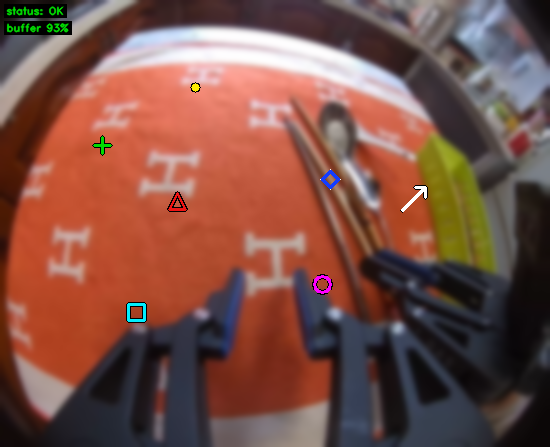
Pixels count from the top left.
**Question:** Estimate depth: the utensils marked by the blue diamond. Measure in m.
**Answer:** 0.186 metres or so.

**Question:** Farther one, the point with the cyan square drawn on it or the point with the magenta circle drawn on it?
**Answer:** The point with the magenta circle drawn on it is further.

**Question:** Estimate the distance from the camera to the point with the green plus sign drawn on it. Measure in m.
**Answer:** Approximately 0.152 metres.

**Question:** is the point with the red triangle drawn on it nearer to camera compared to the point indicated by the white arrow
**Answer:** yes

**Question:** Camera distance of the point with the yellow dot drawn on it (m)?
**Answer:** Maybe 0.203 metres.

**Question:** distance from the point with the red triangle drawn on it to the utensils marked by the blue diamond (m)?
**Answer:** That's roughly 0.133 metres.

